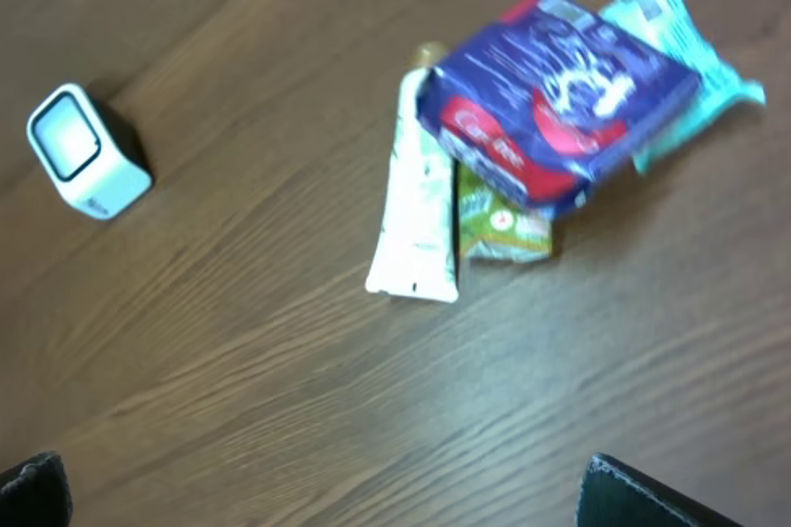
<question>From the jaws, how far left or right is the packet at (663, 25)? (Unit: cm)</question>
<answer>My estimate is 23.9 centimeters right.</answer>
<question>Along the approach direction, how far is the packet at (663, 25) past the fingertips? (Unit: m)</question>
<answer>0.342 meters more.</answer>
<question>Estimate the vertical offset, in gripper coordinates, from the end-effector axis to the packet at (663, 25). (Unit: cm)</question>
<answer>Go 8.8 centimeters up.</answer>
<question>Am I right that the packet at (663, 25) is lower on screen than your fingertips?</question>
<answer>No.</answer>
